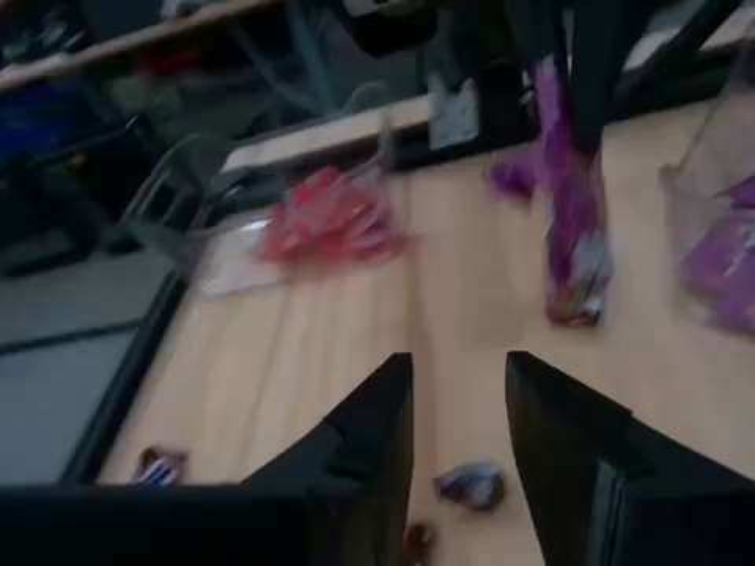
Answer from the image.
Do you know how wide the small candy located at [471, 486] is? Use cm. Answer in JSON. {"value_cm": 2.3}
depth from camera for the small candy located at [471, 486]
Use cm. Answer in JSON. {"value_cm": 28.3}
